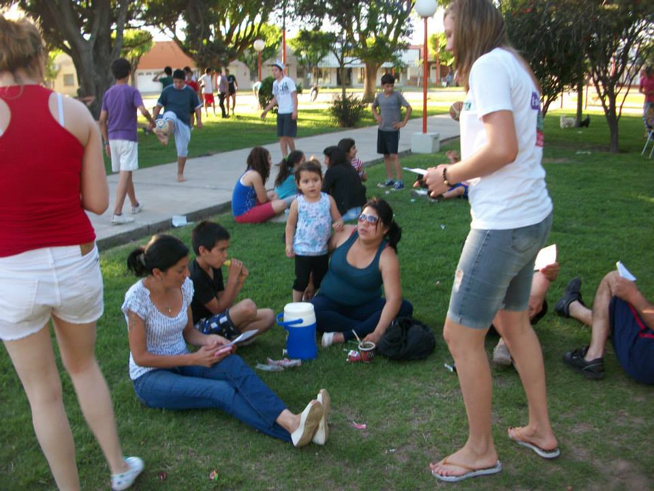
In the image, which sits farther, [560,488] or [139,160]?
[139,160]

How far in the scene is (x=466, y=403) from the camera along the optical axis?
2781 millimetres

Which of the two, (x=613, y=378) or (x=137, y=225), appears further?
(x=137, y=225)

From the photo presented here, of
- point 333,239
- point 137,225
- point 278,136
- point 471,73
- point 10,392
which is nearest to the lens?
point 471,73

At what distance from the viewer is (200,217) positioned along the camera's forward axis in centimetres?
802

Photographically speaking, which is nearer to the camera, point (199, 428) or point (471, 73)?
point (471, 73)

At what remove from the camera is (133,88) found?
7.77 metres

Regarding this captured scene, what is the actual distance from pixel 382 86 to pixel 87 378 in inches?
330

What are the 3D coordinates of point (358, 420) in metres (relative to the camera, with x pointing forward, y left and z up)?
(3.37, -0.17, -0.92)

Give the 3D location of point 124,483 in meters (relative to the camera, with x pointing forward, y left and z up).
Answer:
(2.78, 0.88, -1.03)

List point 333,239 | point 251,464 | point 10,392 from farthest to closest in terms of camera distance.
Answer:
point 333,239 > point 10,392 > point 251,464

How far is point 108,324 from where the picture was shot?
4641 mm

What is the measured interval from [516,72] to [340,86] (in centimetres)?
7059

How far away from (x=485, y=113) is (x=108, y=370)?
9.11 ft

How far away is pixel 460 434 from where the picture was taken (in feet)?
10.5

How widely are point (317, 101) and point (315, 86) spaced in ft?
6.09

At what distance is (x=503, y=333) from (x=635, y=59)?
12726 millimetres

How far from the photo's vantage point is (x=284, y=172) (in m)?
7.72

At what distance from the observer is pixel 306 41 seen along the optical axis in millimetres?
28531

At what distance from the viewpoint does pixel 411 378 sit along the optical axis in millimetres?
3834

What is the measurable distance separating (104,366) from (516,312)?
254 centimetres

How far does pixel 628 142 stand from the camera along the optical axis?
49.6ft

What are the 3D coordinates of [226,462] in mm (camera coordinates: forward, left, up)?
(2994, 468, -1010)
